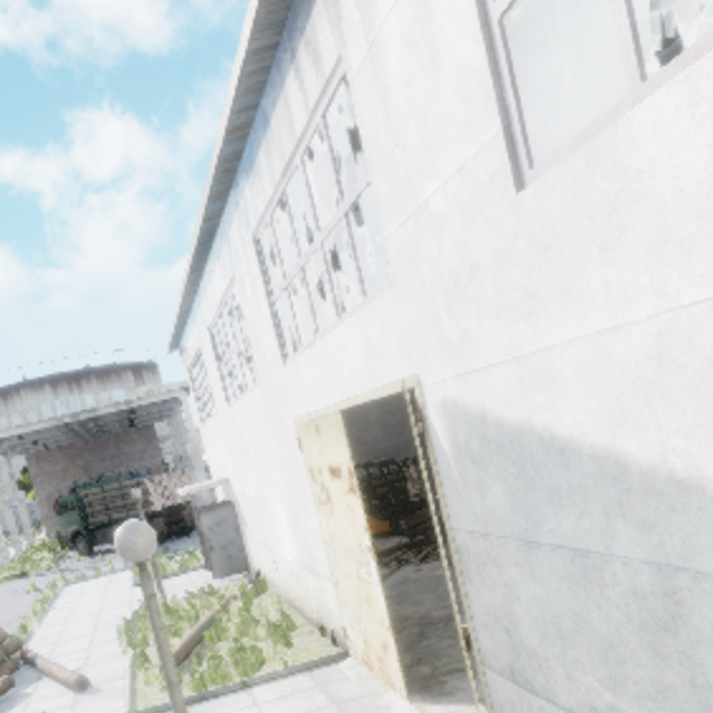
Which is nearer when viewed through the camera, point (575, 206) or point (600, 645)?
point (575, 206)

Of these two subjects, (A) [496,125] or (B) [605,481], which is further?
(A) [496,125]

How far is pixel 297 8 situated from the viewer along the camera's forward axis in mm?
8839

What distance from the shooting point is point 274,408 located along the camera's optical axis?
47.7 ft

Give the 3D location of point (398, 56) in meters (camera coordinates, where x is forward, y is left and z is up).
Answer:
(6.74, -0.26, 2.16)

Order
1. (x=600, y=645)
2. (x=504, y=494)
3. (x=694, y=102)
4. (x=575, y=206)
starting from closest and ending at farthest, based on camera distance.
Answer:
(x=694, y=102)
(x=575, y=206)
(x=600, y=645)
(x=504, y=494)

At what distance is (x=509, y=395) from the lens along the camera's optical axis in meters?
5.96

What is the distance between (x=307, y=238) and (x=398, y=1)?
1342 cm

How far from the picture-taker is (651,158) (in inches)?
166

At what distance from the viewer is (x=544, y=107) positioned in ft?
52.8

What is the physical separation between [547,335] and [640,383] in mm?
915

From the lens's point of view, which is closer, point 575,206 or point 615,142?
point 615,142

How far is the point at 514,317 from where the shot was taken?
570cm

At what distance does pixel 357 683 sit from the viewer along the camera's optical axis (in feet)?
37.4

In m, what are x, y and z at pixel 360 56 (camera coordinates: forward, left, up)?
(7.48, 0.03, 2.41)

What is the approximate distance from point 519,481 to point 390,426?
2543cm

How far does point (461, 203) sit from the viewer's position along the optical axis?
6.16m

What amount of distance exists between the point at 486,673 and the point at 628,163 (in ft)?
15.9

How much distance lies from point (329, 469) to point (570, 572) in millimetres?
6086

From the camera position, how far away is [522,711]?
6701mm

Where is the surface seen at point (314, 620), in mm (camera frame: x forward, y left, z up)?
(15313, 832, -5253)

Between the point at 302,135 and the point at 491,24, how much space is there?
4.39 m

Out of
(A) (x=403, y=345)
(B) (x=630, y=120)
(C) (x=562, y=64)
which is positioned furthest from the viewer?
(C) (x=562, y=64)
